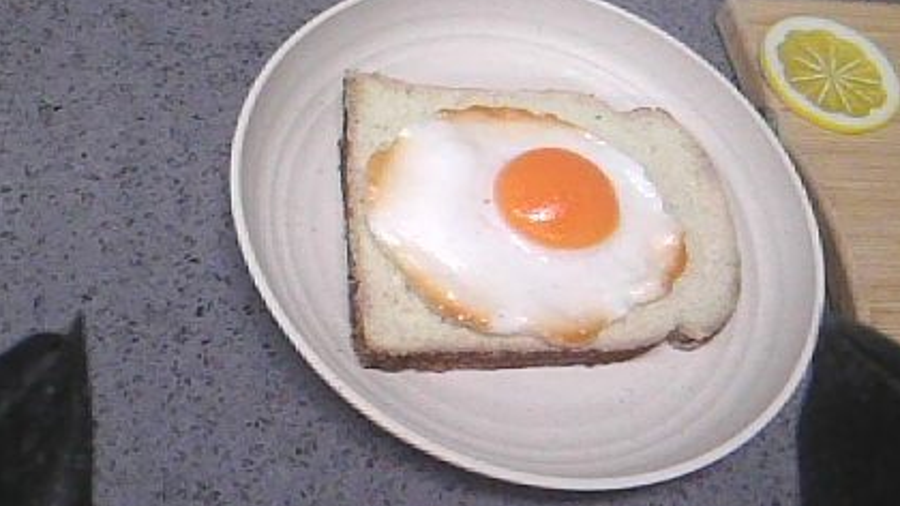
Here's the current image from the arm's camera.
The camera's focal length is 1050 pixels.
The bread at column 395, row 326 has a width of 0.134 metres.
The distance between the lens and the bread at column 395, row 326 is 0.311 metres.
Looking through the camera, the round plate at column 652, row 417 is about 0.327 metres away.
